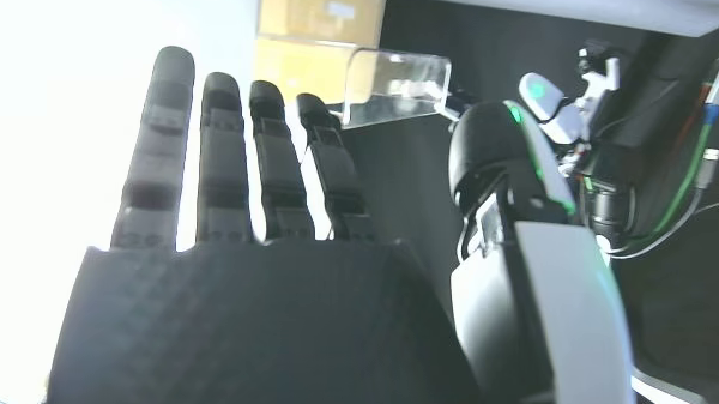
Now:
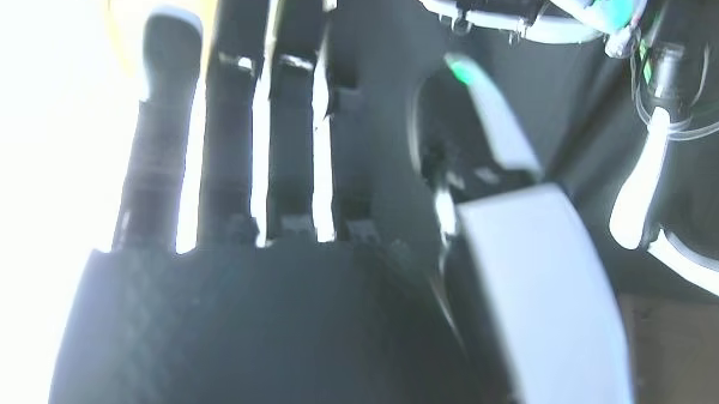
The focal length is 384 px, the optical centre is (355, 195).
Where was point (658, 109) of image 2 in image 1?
[600, 236]
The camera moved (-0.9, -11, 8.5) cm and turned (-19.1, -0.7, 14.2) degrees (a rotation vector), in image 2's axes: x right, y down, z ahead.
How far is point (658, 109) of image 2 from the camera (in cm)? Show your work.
In image 1: (600, 236)
Lens distortion: too large to triangulate
Depth by eye: about 42.3 cm
